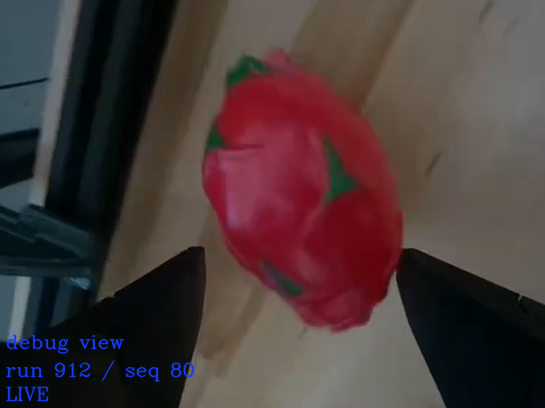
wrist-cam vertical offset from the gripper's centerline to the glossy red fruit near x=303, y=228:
Up by 0.019m
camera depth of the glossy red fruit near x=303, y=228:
0.088m
